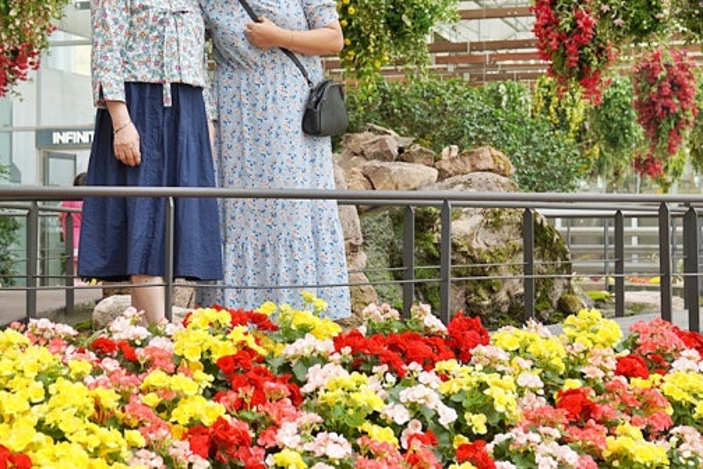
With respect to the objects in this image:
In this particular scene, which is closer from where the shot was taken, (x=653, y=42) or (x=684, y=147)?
(x=653, y=42)

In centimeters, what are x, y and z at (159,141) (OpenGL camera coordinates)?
(-58, 28, -337)

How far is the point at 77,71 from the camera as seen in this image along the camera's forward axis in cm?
1603

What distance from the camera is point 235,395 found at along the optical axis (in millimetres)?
2621

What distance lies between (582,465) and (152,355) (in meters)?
1.06

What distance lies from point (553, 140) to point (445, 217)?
8.01 m

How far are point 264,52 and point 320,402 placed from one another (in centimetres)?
133

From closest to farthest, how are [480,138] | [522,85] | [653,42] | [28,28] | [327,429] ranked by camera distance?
[327,429] → [28,28] → [653,42] → [480,138] → [522,85]

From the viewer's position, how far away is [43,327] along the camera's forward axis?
3157 millimetres

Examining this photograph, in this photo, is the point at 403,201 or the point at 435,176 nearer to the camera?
the point at 403,201

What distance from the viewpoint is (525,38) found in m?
18.6

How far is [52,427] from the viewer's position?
236 centimetres

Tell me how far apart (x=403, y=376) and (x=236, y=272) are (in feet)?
2.89

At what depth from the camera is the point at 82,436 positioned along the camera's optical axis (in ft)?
7.21

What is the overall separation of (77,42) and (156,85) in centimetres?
1313

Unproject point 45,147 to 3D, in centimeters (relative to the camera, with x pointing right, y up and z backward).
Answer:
(-424, 120, -1524)

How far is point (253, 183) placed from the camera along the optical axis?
11.7 ft

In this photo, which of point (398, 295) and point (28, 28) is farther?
point (398, 295)

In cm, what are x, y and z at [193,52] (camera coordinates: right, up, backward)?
(-48, 56, -339)

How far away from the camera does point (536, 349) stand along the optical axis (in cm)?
331

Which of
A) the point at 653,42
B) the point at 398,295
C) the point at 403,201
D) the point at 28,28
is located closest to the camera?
the point at 403,201

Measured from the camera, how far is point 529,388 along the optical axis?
3.07 meters

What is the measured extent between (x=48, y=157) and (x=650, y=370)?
42.0 ft
